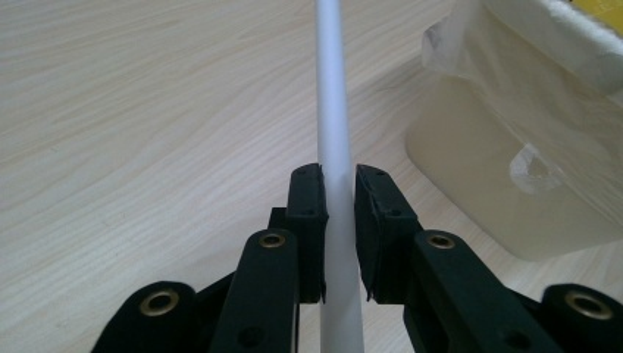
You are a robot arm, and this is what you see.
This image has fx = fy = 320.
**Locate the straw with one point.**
(335, 147)

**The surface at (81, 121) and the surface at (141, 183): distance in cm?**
Looks like 8.0 cm.

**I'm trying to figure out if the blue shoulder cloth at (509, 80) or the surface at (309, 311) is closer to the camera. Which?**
No blue shoulder cloth in view, so I can't say.

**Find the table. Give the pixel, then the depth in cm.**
(149, 111), 26.6 cm

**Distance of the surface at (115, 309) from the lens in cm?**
19.2 cm or so.

